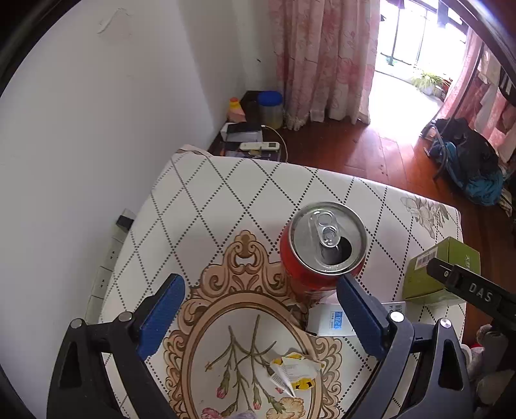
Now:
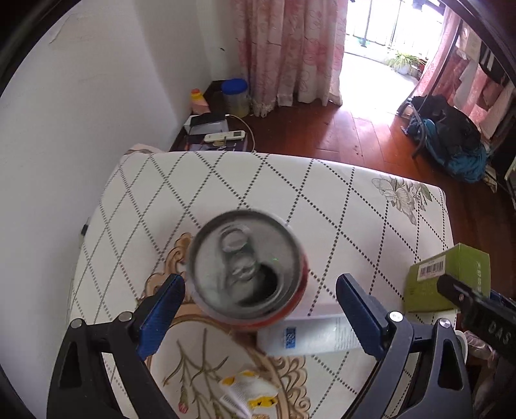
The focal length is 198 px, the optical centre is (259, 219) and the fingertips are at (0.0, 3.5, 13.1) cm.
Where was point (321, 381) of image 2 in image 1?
[352, 366]
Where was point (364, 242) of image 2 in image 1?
[393, 249]
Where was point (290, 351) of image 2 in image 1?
[337, 332]
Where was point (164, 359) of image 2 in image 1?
[211, 345]
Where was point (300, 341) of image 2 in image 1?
[345, 323]
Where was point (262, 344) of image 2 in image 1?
[311, 328]
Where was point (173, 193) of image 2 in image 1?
[232, 194]
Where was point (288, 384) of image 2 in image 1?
[324, 368]
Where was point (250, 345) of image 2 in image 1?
[300, 328]
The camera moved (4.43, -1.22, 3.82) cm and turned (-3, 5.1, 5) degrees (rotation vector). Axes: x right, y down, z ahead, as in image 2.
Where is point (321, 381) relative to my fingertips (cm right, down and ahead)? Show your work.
In image 1: (352, 366)
Lens distortion: too large to triangulate
Depth by eye ≈ 14.2 cm
Right of the camera ≈ 6.2 cm
Down from the camera ≈ 16.4 cm
From the fingertips = (right, down, depth) - fingertips = (6.2, 16.4, 14.2) - (0.0, 3.5, 13.1) = (6.2, 12.9, 1.1) cm
Between the fingers? no
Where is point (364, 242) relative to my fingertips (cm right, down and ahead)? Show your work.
In image 1: (393, 249)
Lens distortion: too large to triangulate
Depth by eye ≈ 19.8 cm
Right of the camera ≈ 11.6 cm
Down from the camera ≈ 2.6 cm
From the fingertips = (right, down, depth) - fingertips = (11.6, 2.6, 19.8) - (0.0, 3.5, 13.1) = (11.6, -0.9, 6.7) cm
Between the fingers? no
